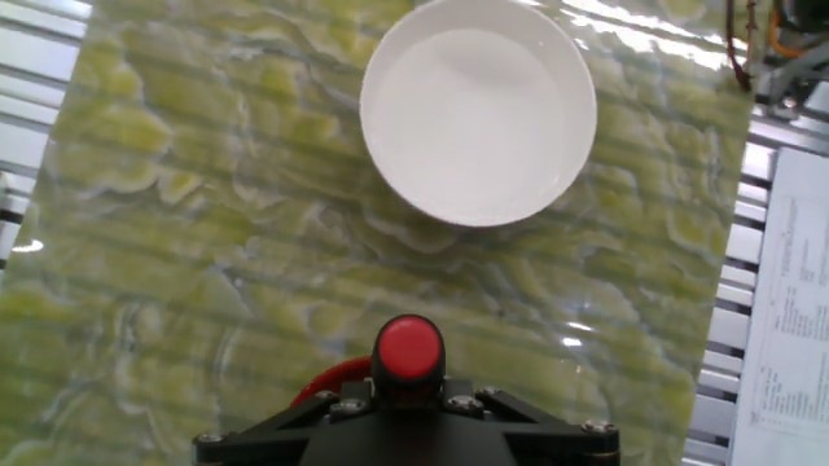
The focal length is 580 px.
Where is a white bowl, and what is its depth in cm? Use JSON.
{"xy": [479, 95], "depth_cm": 50.9}
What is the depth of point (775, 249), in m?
0.54
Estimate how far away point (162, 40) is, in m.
0.52
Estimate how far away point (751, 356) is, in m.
0.54
